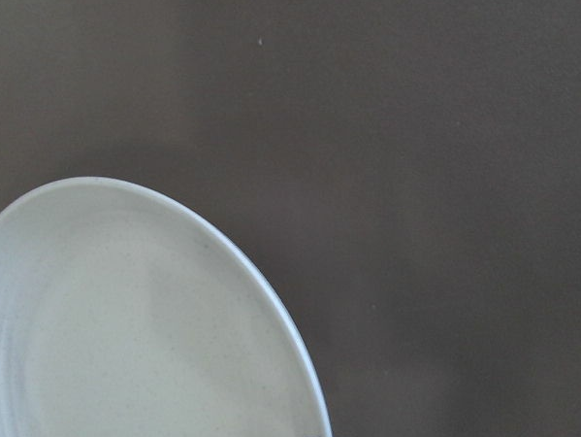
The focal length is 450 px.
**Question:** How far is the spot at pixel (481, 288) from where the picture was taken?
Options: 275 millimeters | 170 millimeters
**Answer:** 170 millimeters

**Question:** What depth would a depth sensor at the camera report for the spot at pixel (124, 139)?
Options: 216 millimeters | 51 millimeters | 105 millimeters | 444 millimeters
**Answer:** 216 millimeters

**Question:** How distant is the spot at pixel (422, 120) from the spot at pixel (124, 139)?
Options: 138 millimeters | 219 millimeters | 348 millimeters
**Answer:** 138 millimeters

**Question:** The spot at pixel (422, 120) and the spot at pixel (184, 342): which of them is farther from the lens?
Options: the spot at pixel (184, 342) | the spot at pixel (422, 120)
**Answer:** the spot at pixel (184, 342)

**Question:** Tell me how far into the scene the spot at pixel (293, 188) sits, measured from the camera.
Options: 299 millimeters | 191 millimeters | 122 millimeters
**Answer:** 191 millimeters

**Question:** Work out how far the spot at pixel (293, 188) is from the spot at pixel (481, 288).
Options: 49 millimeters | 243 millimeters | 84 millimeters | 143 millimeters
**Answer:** 84 millimeters

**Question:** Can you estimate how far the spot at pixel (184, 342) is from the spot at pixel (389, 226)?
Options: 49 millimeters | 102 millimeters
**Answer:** 102 millimeters

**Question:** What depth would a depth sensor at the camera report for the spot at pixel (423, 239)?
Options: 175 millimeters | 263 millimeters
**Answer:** 175 millimeters

